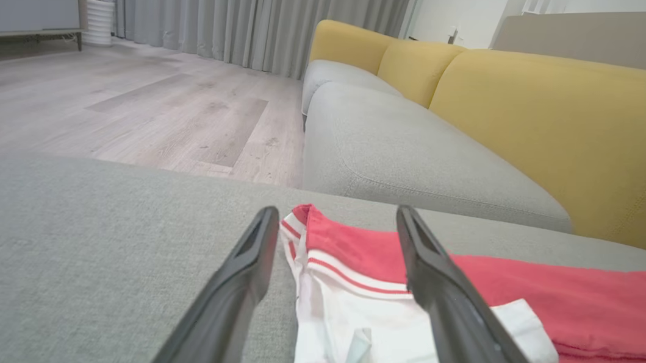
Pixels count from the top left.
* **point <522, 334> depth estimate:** 0.157 meters
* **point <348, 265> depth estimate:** 0.190 meters
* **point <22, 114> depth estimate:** 1.155 meters
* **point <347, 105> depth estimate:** 0.974 meters
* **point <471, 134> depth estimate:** 1.136 meters
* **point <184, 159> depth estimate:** 1.141 meters
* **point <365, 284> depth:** 0.185 meters
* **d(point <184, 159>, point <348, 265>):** 1.100 meters
